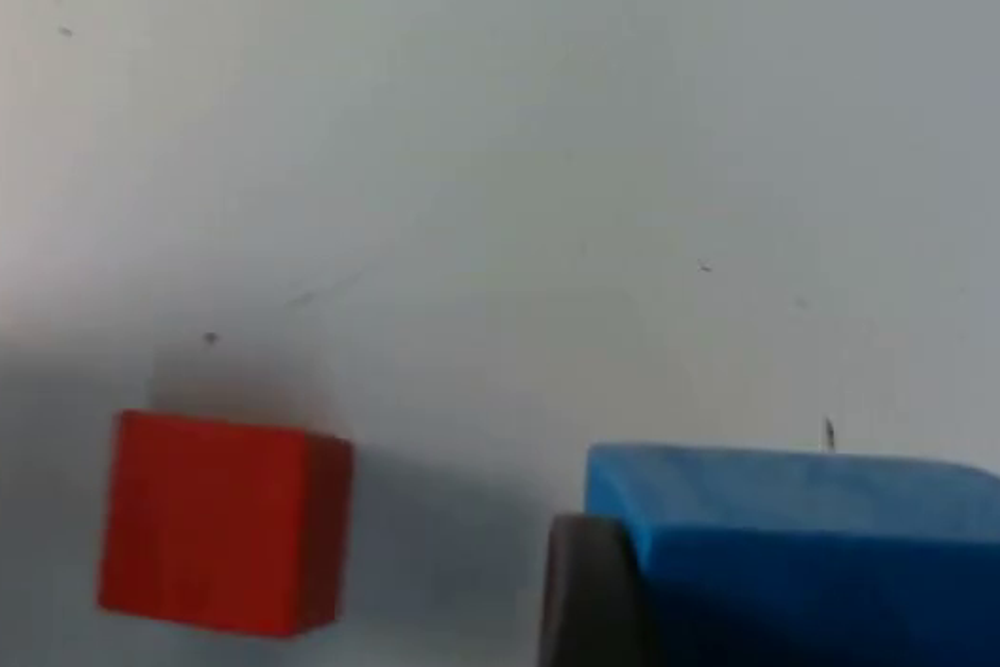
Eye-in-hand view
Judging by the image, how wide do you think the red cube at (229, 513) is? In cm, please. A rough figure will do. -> Approximately 6 centimeters.
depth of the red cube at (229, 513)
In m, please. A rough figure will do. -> 0.28 meters.
